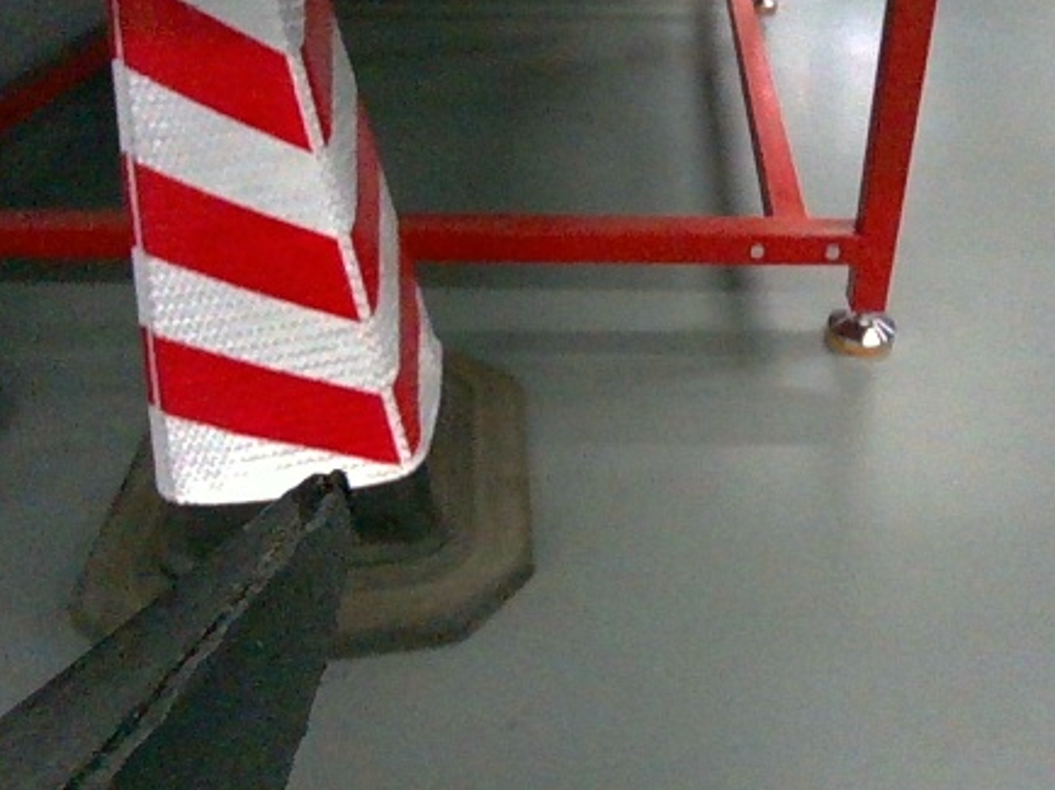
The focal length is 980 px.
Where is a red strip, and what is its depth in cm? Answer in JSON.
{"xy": [173, 42], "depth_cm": 61.6}
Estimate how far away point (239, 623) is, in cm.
8.1
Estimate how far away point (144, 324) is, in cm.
68.8
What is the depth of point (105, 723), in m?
0.07
